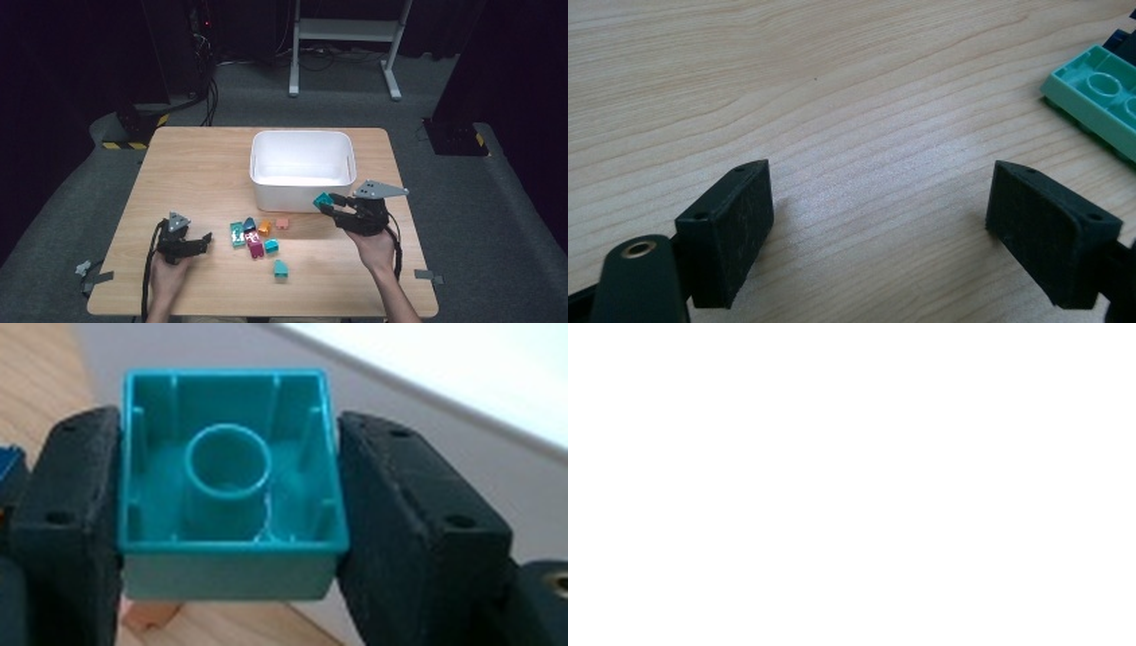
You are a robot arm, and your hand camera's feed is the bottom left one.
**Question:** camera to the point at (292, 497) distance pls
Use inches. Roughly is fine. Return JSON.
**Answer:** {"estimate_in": 4}

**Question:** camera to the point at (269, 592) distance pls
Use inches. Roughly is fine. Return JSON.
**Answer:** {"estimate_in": 4}

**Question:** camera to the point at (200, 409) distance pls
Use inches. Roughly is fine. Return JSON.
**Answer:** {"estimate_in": 4}

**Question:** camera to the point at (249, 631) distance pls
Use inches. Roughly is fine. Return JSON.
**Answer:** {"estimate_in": 11}

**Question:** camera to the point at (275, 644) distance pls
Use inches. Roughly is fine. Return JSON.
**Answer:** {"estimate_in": 11}

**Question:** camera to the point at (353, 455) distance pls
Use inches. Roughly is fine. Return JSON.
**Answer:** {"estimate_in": 4}

